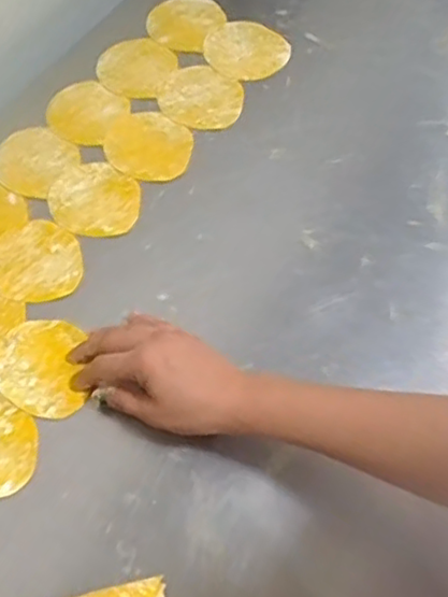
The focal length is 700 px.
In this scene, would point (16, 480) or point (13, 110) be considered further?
point (13, 110)

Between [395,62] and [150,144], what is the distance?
263 mm

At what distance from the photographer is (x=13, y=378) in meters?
0.553

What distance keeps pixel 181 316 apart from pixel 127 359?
0.096m

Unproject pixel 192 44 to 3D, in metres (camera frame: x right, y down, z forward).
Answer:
(-0.033, -0.264, 0.726)

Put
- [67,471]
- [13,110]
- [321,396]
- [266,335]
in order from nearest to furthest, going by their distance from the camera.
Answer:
[321,396] < [67,471] < [266,335] < [13,110]

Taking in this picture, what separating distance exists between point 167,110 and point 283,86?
0.388 feet

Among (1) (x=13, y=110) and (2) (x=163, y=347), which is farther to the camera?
(1) (x=13, y=110)

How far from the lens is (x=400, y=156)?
66.3cm

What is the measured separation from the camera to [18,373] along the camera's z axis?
55.6cm

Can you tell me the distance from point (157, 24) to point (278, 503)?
1.648 feet

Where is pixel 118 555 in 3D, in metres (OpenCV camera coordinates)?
(-0.075, 0.182, 0.500)

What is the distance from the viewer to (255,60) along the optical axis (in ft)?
2.334

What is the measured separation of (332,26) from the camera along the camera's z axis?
0.745m

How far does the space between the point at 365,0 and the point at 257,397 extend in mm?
495

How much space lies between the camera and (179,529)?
509 millimetres

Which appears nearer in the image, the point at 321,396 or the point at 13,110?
the point at 321,396

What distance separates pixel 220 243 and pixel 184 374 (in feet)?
0.544

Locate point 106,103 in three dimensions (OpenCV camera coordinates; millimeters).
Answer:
(-116, -193, 683)

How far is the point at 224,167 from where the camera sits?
656mm

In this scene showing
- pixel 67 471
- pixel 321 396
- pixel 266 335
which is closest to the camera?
pixel 321 396

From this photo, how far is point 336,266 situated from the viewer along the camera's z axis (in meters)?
0.608

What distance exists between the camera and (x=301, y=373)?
1.849 feet
